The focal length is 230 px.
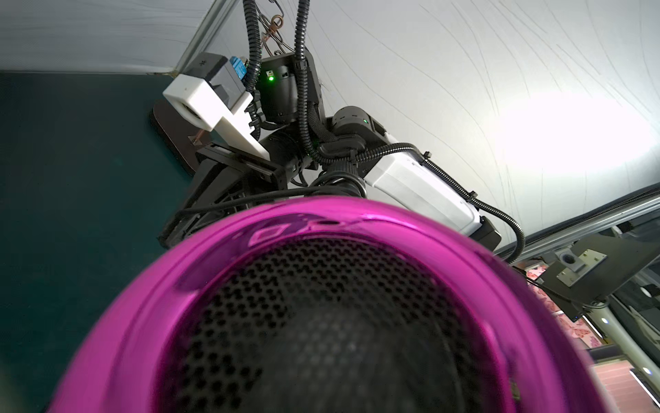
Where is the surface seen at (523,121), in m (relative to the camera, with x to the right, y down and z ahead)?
(0.493, -0.180, 0.575)

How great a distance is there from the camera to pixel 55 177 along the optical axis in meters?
0.336

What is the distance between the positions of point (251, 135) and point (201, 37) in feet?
2.052

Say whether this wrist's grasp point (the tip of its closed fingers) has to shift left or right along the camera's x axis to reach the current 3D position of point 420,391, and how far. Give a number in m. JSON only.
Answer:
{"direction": "right", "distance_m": 0.022}

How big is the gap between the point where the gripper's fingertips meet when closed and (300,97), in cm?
20.1

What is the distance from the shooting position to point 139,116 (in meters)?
0.493

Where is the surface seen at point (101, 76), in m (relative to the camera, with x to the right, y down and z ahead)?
(-0.459, -0.234, 0.471)

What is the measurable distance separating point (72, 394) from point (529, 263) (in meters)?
0.984

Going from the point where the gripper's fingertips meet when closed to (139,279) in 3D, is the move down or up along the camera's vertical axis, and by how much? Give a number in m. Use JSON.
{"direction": "up", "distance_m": 0.029}

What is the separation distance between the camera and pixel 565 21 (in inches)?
19.25

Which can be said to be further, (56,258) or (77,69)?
(77,69)

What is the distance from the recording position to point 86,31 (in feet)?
1.353

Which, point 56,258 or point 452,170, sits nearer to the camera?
point 56,258

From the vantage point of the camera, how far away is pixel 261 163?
0.213 metres

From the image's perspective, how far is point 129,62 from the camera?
0.526 m

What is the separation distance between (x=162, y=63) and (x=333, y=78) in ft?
1.489

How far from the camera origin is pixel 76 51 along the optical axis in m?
0.423

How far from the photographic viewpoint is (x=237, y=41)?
0.635m

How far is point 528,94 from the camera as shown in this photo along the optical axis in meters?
0.552

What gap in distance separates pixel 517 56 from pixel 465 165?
251 mm

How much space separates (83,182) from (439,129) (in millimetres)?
746

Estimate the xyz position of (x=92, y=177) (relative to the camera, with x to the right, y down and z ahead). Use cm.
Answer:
(-37.5, -3.2, 37.2)

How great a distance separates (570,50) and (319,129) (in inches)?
25.29

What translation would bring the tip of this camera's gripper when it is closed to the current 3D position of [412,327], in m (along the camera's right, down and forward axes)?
(0.023, -0.018, -0.033)

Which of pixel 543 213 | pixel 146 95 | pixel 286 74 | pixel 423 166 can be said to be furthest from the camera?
pixel 543 213

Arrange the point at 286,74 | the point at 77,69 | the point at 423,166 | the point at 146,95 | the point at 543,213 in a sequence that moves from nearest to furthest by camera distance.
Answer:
the point at 286,74, the point at 423,166, the point at 77,69, the point at 146,95, the point at 543,213

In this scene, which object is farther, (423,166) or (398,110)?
(398,110)
